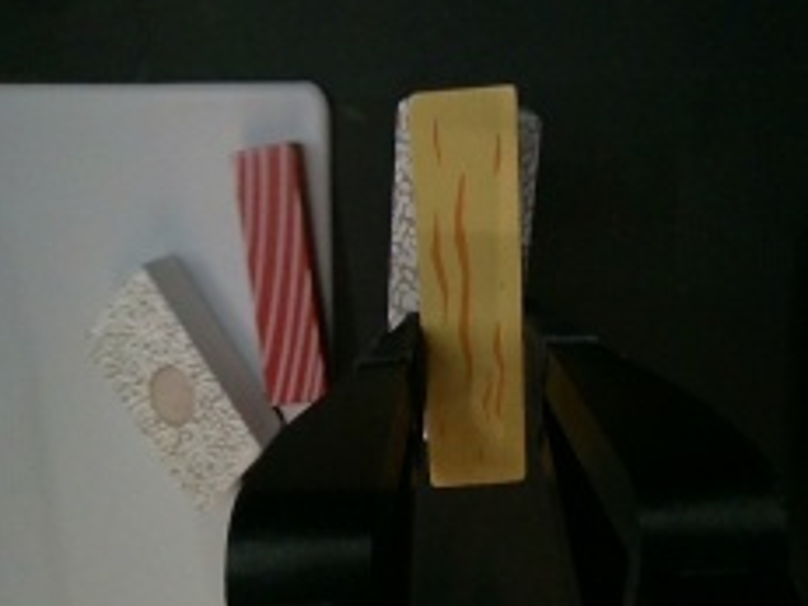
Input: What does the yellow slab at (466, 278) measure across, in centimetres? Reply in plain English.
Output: The real-world width of the yellow slab at (466, 278) is close to 2.4 cm.
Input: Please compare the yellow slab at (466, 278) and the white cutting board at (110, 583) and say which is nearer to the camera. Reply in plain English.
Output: Of the yellow slab at (466, 278) and the white cutting board at (110, 583), the camera is closer to the yellow slab.
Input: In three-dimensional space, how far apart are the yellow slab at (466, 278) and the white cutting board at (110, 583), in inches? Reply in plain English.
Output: The yellow slab at (466, 278) and the white cutting board at (110, 583) sit about 9.4 in from each other.
